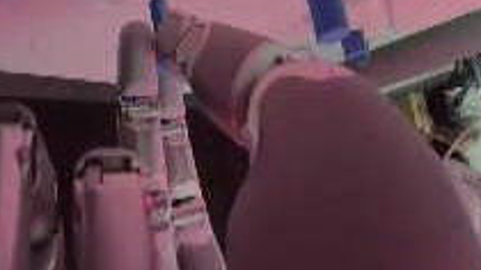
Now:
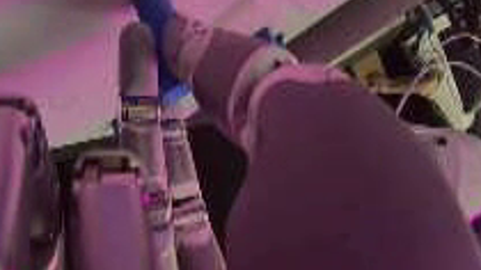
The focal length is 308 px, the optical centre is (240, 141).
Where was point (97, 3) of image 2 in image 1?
out of view
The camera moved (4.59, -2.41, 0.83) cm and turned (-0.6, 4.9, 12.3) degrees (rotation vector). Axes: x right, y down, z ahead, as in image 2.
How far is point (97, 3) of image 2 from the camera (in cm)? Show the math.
In image 1: out of view, so can't triangulate
Depth ≈ 13.2 cm
